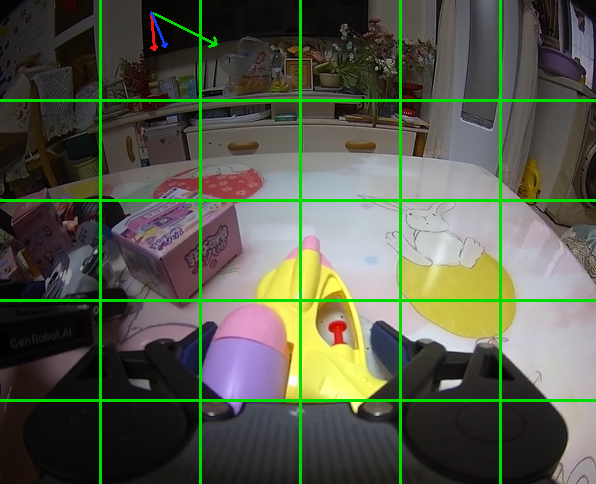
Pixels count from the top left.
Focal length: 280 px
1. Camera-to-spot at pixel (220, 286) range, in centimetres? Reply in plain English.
Roughly 19.2 centimeters from the viewpoint.
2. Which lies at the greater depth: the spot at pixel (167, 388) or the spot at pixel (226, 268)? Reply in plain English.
It's the spot at pixel (226, 268).
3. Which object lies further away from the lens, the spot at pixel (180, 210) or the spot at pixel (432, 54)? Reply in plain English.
The spot at pixel (432, 54).
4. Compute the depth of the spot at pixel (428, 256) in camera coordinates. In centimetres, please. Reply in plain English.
That's 21.3 centimeters.
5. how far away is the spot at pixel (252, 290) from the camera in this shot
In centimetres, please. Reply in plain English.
Close to 18.8 centimeters.
